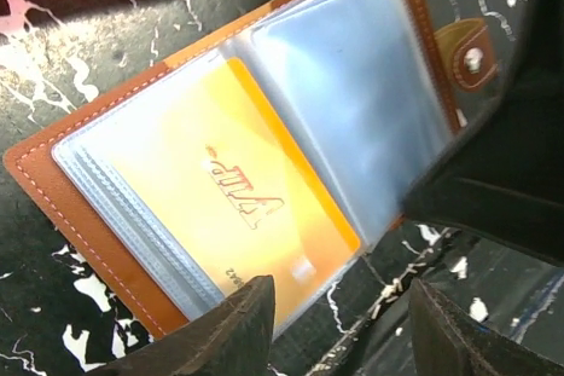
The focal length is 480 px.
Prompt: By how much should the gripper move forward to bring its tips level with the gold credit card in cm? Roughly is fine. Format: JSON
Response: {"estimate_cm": 4}

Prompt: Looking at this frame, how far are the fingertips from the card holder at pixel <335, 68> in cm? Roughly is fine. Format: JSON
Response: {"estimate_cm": 9}

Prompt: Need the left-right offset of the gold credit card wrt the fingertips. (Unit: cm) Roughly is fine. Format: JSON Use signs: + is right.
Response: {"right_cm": -4}

